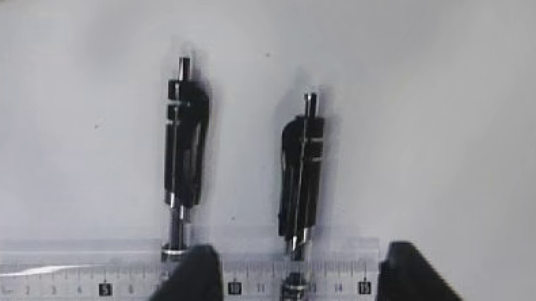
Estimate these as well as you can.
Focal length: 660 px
Query: Please tell me how far I should go up or down in the gripper's frame to center on the ruler at (27, 290). No need to be exact.
Result: Down: 10 centimetres
Query: Is the gripper more to the left than the ruler at (27, 290) is?
Result: No
Query: Ignoring left-right and up-down, how far ahead of the fingers along the gripper's axis is the ruler at (27, 290)? No need to be exact.
Result: 12 centimetres
